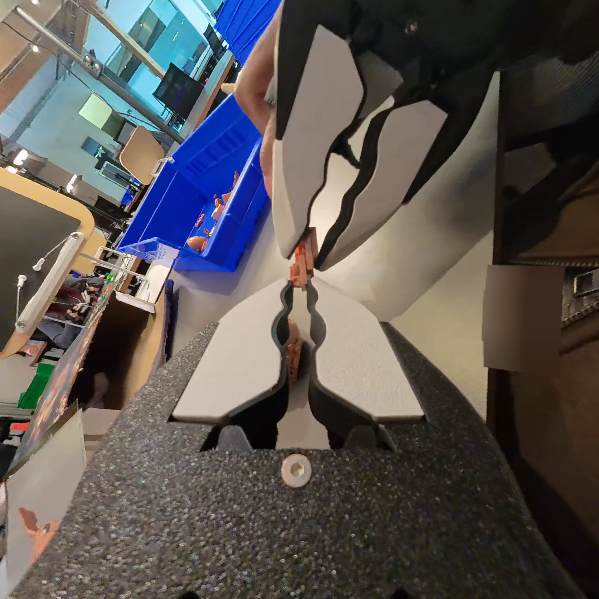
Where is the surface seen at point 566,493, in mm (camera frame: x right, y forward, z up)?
(117, 110, -85)

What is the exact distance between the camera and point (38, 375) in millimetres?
1547

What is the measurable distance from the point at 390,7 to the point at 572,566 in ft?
0.796

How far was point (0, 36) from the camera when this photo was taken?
3.875 metres

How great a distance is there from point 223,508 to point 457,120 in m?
0.163

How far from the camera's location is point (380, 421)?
0.063 metres

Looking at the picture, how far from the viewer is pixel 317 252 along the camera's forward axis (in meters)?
0.139

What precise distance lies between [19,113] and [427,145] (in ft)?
23.603

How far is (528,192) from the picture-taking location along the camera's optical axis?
0.507 ft

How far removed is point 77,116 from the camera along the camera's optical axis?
15.843 feet

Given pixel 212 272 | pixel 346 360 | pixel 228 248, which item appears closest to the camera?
pixel 346 360

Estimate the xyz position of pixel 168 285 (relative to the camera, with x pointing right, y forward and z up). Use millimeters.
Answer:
(-233, 445, 24)

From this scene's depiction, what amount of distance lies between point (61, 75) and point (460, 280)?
7539 mm

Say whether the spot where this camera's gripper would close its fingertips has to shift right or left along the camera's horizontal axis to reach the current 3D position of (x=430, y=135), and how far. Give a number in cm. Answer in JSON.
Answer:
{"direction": "right", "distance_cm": 6.1}

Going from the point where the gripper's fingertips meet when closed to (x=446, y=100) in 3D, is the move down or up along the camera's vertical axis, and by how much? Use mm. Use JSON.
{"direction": "up", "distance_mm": 79}

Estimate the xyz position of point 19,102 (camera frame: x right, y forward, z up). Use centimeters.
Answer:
(-480.1, 431.0, 338.4)

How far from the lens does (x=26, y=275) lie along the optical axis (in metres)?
0.477

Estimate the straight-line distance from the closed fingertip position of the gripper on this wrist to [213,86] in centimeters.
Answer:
273.2

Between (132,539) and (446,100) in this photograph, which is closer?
(132,539)

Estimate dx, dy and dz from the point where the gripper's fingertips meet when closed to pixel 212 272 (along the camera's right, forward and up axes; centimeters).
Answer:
(-13.3, 24.6, 3.2)

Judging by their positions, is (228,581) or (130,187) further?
(130,187)

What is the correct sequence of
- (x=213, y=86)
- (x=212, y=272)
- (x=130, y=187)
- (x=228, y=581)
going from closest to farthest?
(x=228, y=581)
(x=212, y=272)
(x=213, y=86)
(x=130, y=187)

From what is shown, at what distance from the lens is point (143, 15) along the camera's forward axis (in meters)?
4.710

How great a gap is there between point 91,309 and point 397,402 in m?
2.486

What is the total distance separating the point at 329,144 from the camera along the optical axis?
0.366 feet

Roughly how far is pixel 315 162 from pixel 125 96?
0.886 metres

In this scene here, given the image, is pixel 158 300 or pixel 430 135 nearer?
pixel 430 135
